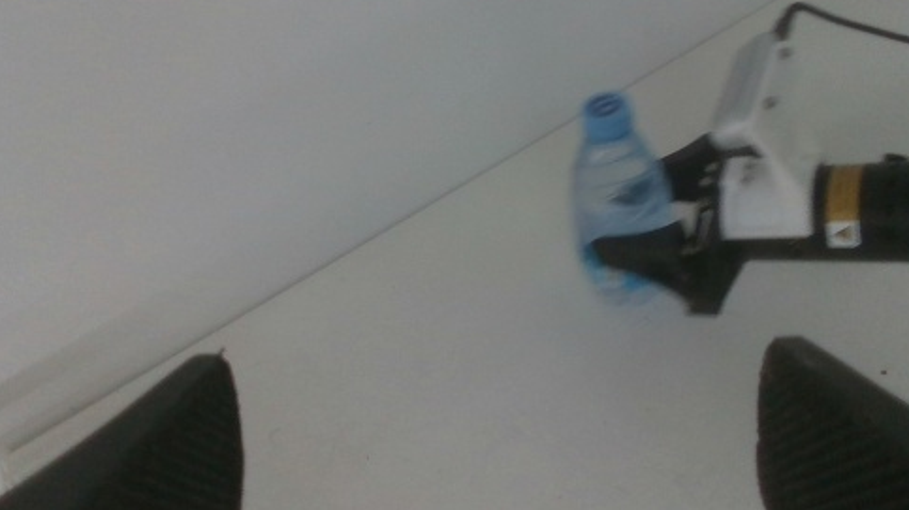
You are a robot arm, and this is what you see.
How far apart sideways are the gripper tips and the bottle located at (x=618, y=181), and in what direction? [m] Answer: 0.085 m to the right.
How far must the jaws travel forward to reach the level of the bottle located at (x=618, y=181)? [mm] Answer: ~379 mm.
